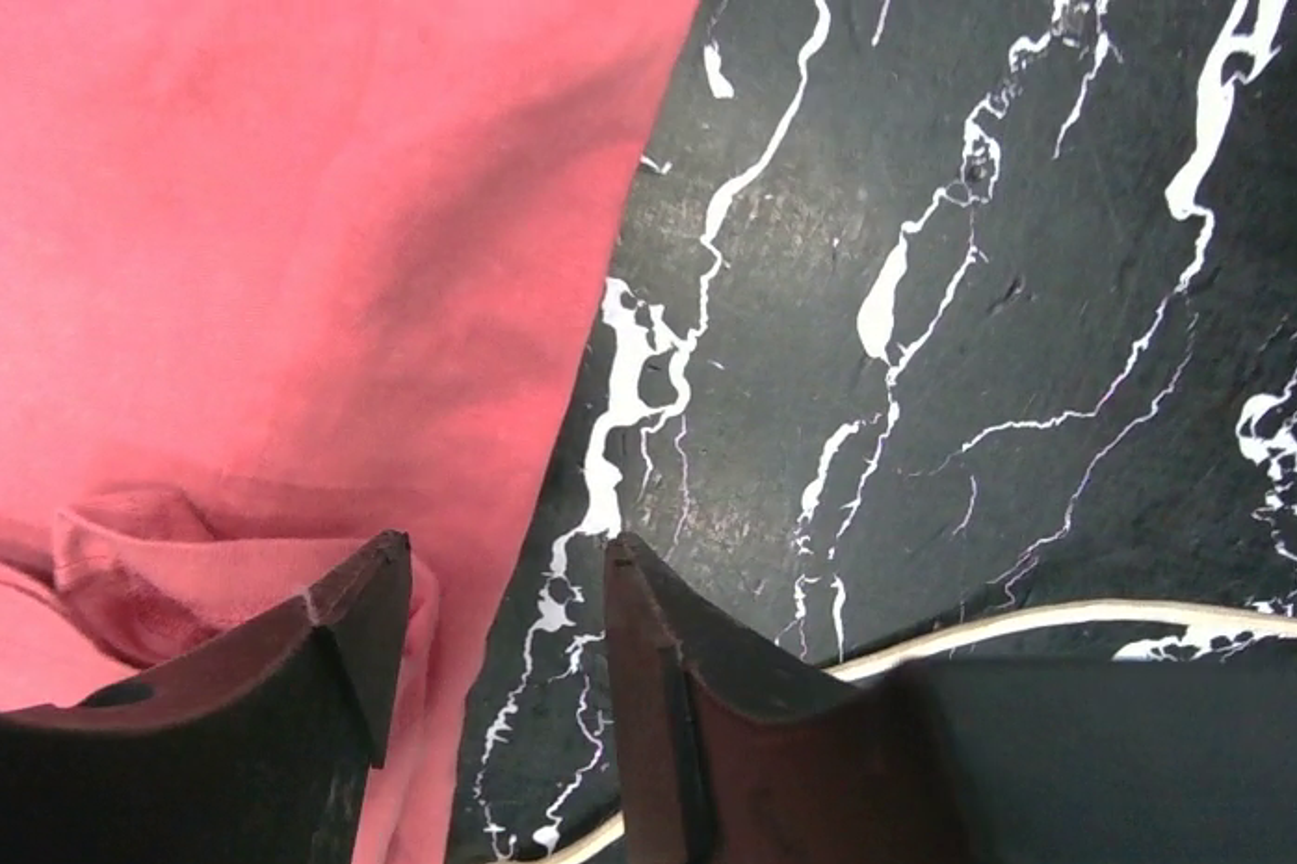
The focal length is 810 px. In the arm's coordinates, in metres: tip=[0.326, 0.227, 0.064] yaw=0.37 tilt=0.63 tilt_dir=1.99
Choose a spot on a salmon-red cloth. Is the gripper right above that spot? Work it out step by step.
Salmon-red cloth: at (184, 242)
Where the gripper would land: (514, 484)
Offset right in the picture: about -0.072 m
Offset up in the picture: about 0.056 m
Picture right, in the arm's axes = (cos(yaw), sin(yaw)) = (cos(0.37), sin(0.37)) = (0.932, 0.362)
Picture up, in the arm's axes = (-sin(yaw), cos(yaw)) = (-0.362, 0.932)
Move = offset right * picture right + offset up * picture up = -0.072 * (0.932, 0.362) + 0.056 * (-0.362, 0.932) = (-0.087, 0.026) m
New position = tip + move = (0.326, 0.227) + (-0.087, 0.026) = (0.239, 0.253) m
Distance to move = sqrt((-0.087)^2 + 0.026^2) = 0.091 m
Lined up (within 0.02 m)? 0.091 >= 0.02, so no
